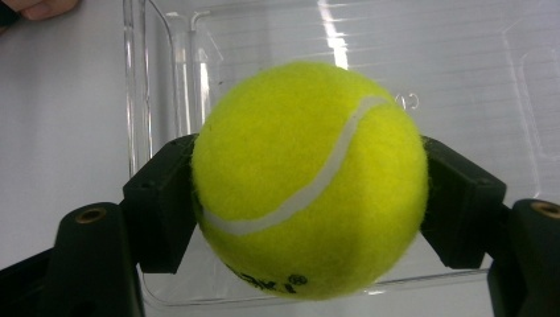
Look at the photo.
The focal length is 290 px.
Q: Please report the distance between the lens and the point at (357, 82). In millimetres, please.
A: roughly 74 millimetres
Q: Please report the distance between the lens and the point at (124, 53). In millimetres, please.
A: roughly 189 millimetres
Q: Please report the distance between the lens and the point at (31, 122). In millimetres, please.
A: roughly 185 millimetres
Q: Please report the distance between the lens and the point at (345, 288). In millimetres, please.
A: roughly 71 millimetres
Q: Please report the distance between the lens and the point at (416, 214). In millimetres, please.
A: roughly 73 millimetres
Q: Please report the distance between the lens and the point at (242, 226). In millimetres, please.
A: roughly 68 millimetres
